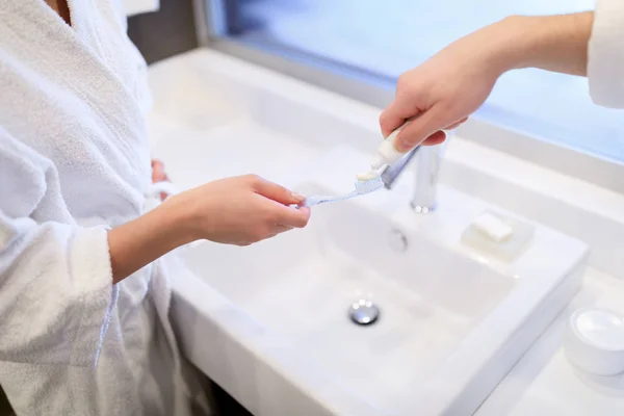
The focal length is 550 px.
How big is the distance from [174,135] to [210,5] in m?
0.37

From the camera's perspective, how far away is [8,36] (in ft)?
1.92

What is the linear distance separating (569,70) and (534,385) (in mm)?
407

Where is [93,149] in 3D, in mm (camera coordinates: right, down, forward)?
(-259, -70, 646)

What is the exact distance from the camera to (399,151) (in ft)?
2.08

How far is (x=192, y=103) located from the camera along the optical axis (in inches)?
54.3

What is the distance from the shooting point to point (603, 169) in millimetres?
849

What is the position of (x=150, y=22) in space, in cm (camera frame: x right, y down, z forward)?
(-39, -44, 131)

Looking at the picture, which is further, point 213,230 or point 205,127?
point 205,127

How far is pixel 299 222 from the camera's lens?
583 millimetres

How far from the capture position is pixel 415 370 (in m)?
0.82

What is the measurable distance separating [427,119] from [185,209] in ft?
0.92

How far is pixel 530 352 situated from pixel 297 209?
16.2 inches

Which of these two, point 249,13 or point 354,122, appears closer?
point 354,122

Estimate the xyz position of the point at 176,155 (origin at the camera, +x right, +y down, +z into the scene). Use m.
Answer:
(-0.30, -0.11, 1.19)

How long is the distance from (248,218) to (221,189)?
0.05 m

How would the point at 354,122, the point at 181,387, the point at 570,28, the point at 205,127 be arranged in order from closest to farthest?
the point at 570,28, the point at 181,387, the point at 354,122, the point at 205,127

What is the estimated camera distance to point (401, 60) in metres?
1.13

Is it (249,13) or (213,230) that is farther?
(249,13)

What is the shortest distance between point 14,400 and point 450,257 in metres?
0.67

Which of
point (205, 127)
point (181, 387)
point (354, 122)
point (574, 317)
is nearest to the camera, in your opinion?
point (574, 317)

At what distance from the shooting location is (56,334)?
57 centimetres

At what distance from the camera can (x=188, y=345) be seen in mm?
849
